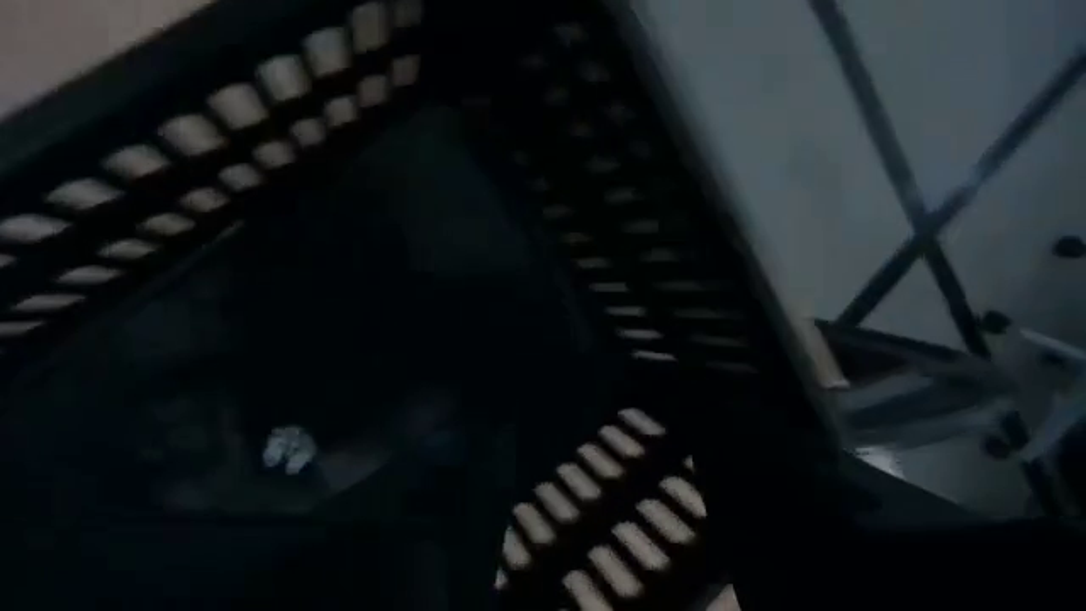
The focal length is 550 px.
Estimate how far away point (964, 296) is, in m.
1.478
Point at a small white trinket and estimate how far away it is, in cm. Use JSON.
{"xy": [291, 448], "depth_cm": 11.3}
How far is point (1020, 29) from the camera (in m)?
1.442
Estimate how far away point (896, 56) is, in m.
1.281
